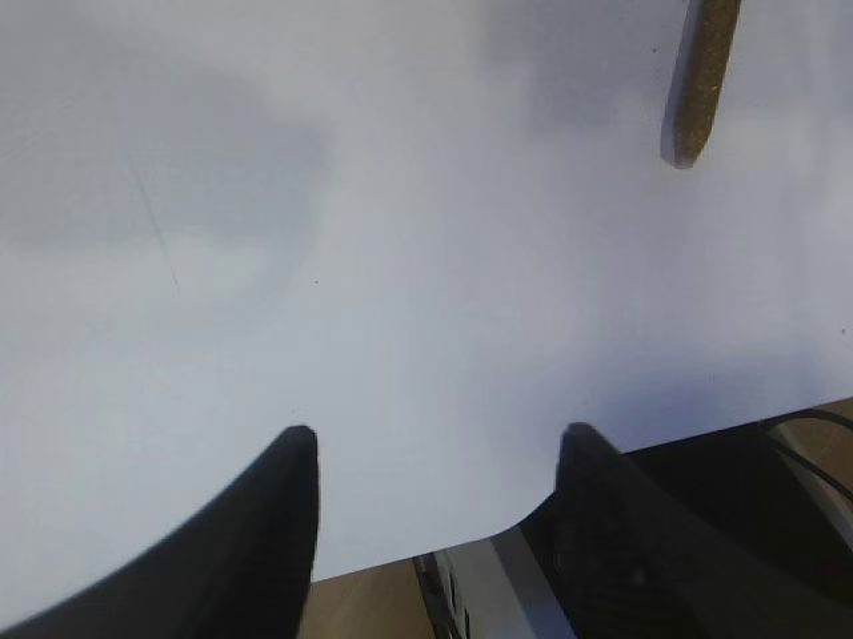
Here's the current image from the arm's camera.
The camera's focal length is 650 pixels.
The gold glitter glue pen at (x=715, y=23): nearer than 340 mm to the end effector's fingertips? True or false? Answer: True.
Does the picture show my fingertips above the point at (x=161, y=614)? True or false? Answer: True.
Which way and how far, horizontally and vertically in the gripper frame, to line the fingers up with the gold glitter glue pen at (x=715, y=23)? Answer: Right 106 mm; up 80 mm.
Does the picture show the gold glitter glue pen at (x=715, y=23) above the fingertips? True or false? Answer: True.
